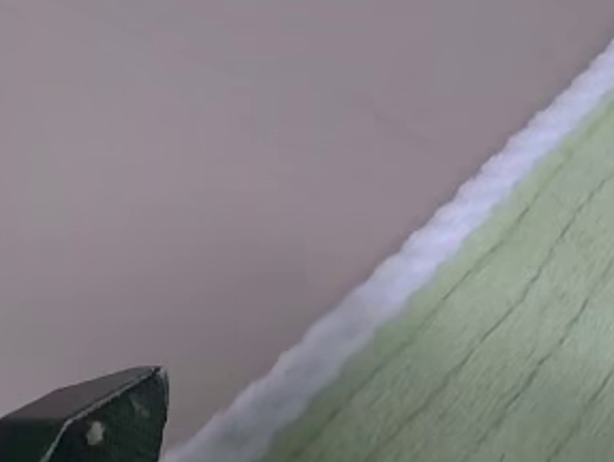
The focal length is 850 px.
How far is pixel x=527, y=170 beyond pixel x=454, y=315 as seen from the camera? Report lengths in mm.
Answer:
roughly 27 mm
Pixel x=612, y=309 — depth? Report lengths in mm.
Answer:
roughly 160 mm
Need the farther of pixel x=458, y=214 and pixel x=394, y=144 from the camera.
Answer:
pixel x=394, y=144
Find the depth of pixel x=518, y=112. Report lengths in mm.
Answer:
roughly 211 mm
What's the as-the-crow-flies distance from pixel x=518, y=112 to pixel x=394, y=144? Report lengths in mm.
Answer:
roughly 33 mm
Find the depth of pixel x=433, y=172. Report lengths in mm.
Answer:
roughly 199 mm
